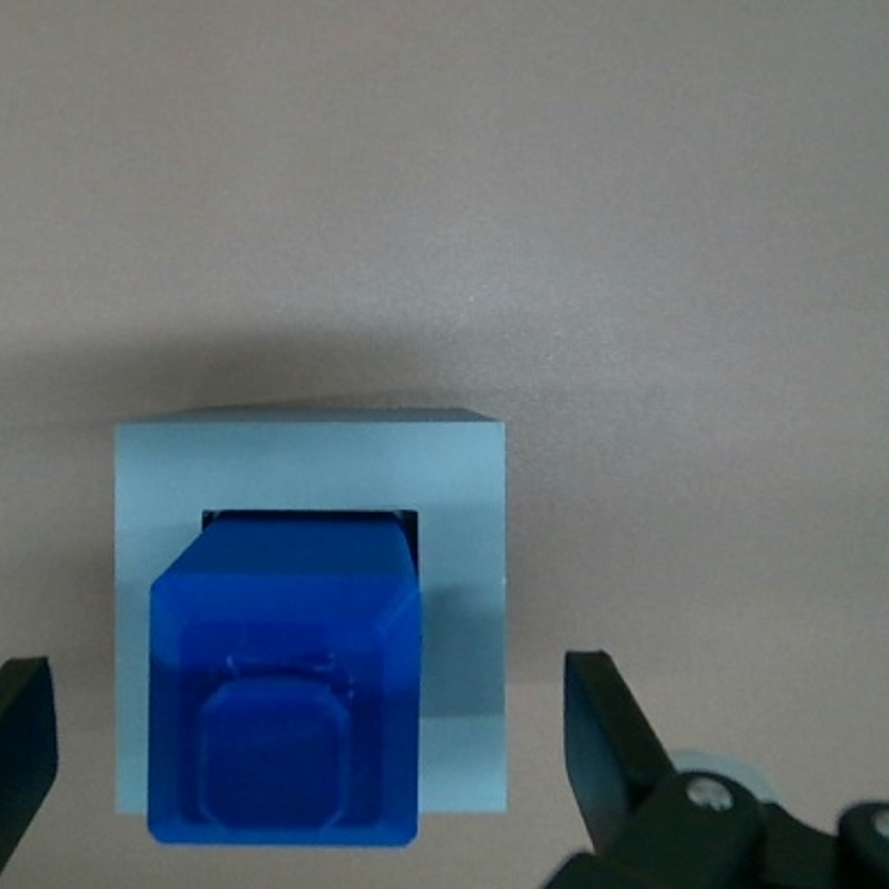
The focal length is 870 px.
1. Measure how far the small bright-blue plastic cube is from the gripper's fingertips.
Roughly 2.5 centimeters
